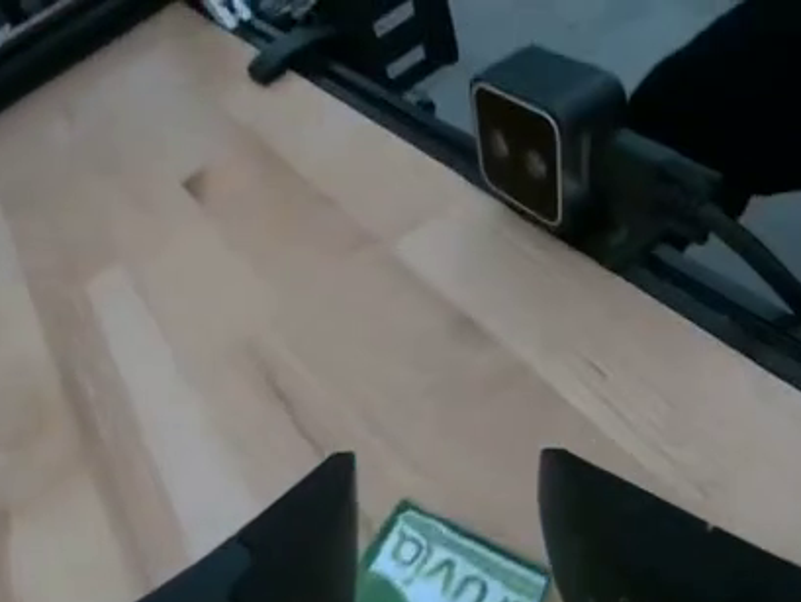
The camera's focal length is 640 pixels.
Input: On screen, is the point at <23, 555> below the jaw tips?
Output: Yes.
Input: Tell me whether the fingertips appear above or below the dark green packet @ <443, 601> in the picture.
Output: Above.
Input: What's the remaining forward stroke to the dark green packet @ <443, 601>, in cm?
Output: 3.7 centimetres.
